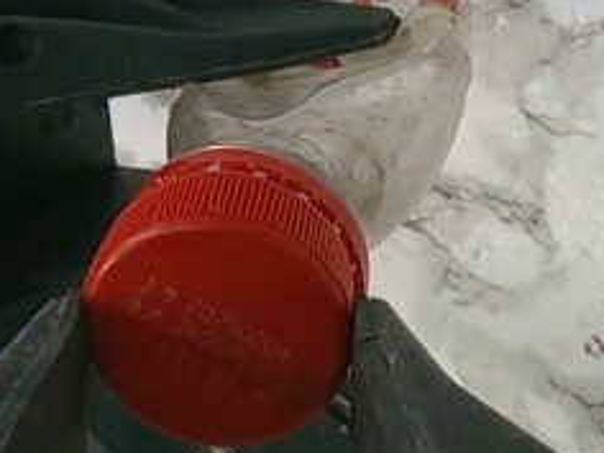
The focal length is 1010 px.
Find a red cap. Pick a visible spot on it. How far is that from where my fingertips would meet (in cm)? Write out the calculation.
Where the fingertips would meet: pixel (232, 318), depth ≈ 14.9 cm
Red cap: pixel (226, 280), depth ≈ 13.5 cm
Forward = object depth - fingertip depth = 13.5 - 14.9 = -1.4 cm
Right of the fingertips ≈ 0.0 cm
Down from the fingertips ≈ -0.7 cm
Total distance = √(forward² + right² + down²) = √((-1.4)² + 0.0² + (-0.7)²) = 1.6 cm
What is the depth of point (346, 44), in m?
0.209
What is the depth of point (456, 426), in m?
0.093
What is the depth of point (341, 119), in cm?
19.5
